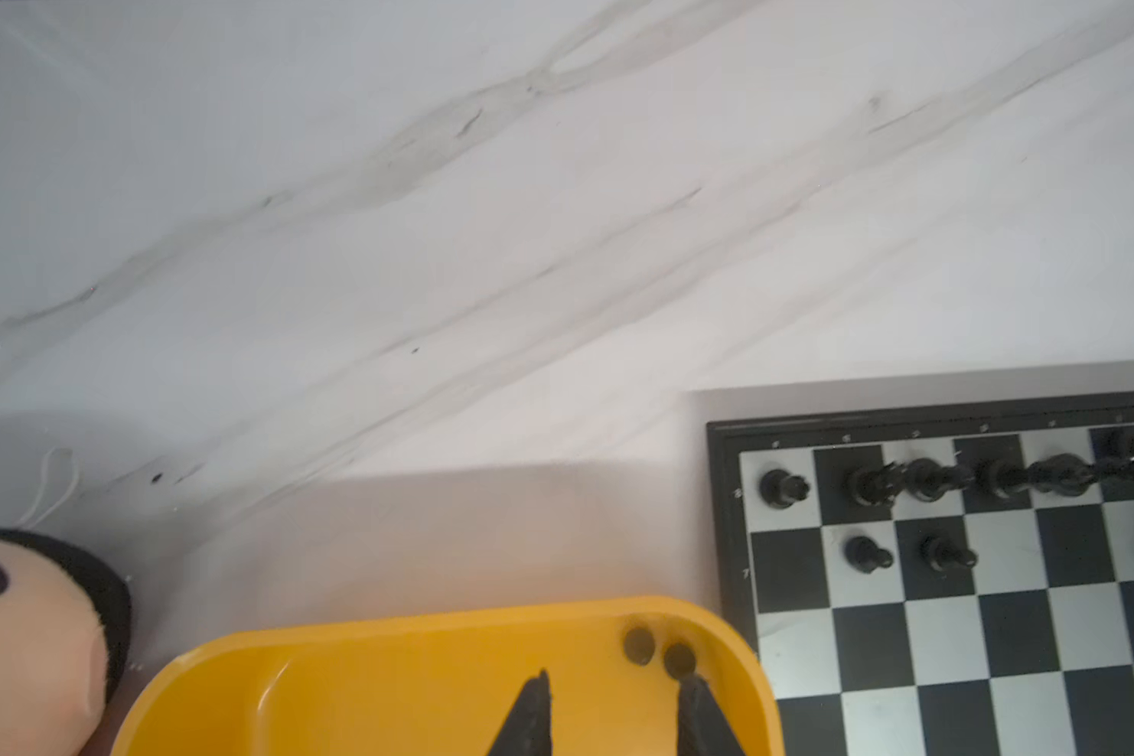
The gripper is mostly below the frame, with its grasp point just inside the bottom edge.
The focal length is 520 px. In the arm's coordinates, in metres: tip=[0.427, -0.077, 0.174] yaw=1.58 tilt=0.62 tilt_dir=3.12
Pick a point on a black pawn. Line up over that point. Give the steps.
Black pawn: pixel (865, 553)
Spot straight below the gripper: (605, 602)
Gap right in the picture ≈ 0.122 m
Gap up in the picture ≈ 0.012 m
Picture right, in the arm's axes = (cos(yaw), sin(yaw)) = (cos(1.58), sin(1.58)) = (-0.009, 1.000)
Picture up, in the arm's axes = (-sin(yaw), cos(yaw)) = (-1.000, -0.009)
Move = gap right × picture right + gap up × picture up = 0.122 × (-0.009, 1.000) + 0.012 × (-1.000, -0.009) = (-0.013, 0.122) m
New position = tip + move = (0.427, -0.077) + (-0.013, 0.122) = (0.414, 0.045) m
Distance to move = √((-0.013)² + 0.122²) = 0.123 m
Lined up before the move (within 0.02 m)? 0.123 ≥ 0.02, so no
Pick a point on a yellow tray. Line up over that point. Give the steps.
Yellow tray: pixel (299, 751)
Spot straight below the gripper: (605, 602)
Gap right in the picture ≈ -0.144 m
Gap up in the picture ≈ -0.073 m
Picture right, in the arm's axes = (cos(yaw), sin(yaw)) = (cos(1.58), sin(1.58)) = (-0.009, 1.000)
Picture up, in the arm's axes = (-sin(yaw), cos(yaw)) = (-1.000, -0.009)
Move = gap right × picture right + gap up × picture up = -0.144 × (-0.009, 1.000) + (-0.073) × (-1.000, -0.009) = (0.074, -0.143) m
New position = tip + move = (0.427, -0.077) + (0.074, -0.143) = (0.501, -0.220) m
Distance to move = √(0.074² + (-0.143)²) = 0.161 m
Lined up before the move (within 0.02 m)? 0.161 ≥ 0.02, so no
